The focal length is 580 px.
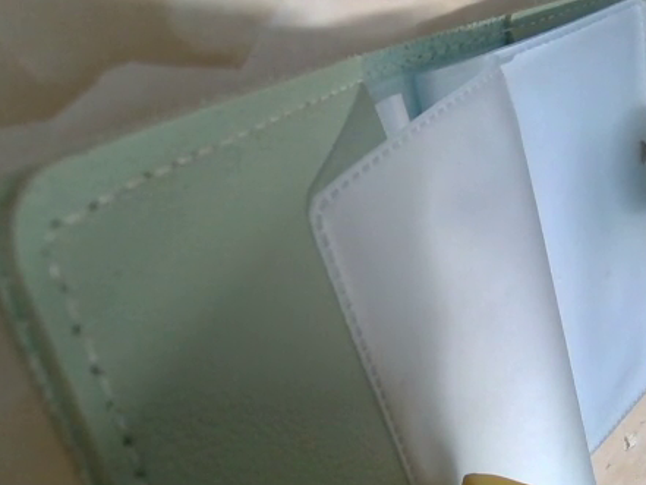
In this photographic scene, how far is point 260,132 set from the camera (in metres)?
0.063

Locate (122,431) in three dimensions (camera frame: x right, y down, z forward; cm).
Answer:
(-1.8, 1.7, 5.2)

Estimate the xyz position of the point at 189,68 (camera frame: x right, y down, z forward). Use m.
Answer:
(-0.018, -0.023, 0.080)

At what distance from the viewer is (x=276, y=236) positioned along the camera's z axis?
0.210 ft

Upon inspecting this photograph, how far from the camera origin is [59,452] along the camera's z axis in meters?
0.075

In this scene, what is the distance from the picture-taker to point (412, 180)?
7.9 cm

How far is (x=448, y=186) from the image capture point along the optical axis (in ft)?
0.278

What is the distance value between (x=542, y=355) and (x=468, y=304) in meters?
0.026

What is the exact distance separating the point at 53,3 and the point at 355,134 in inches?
1.49

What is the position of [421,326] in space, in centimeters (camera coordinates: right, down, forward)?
(1.4, 1.2, 8.1)

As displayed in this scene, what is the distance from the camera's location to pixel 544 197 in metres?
0.108

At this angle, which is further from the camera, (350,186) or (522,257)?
(522,257)

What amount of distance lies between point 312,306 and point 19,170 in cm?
3.7

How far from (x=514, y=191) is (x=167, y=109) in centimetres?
5.6

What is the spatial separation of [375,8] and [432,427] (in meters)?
0.066

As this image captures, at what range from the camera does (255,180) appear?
0.205 feet

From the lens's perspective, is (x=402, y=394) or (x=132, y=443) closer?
(x=132, y=443)

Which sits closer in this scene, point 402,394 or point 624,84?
point 402,394

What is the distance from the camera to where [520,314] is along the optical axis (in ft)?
0.323

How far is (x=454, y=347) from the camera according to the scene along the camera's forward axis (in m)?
0.087

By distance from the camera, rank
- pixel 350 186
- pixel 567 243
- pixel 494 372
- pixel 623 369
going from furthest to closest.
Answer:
1. pixel 623 369
2. pixel 567 243
3. pixel 494 372
4. pixel 350 186

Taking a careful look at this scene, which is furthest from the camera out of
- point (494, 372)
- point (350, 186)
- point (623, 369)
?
point (623, 369)

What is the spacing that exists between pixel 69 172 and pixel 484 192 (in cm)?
6.1
